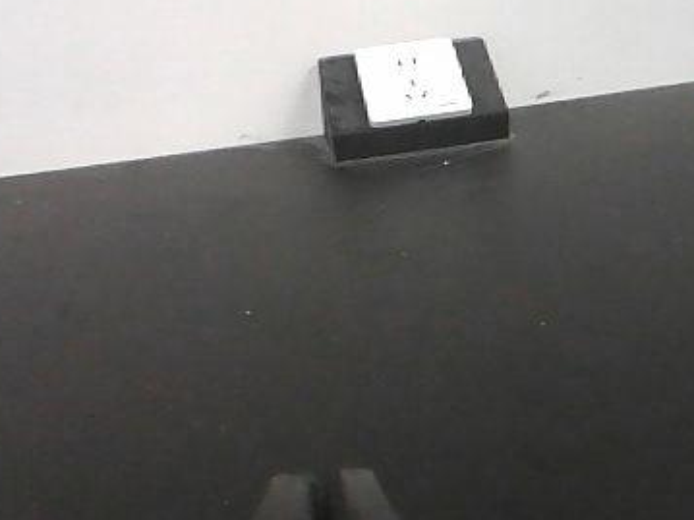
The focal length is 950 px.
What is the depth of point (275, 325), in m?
0.533
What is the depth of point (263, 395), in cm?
46.4
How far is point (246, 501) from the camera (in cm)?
38.7
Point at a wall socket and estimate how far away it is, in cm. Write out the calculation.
Position in the image: (412, 80)
Opposite edges: (363, 89), (462, 75)
Size in the image = √((462 - 363)² + (89 - 75)²) = 100 px
Real size ≈ 8.6 cm
Distance from the camera = focal length · real size / size in the image = 950 · 8.6 / 100 = 81.7 cm
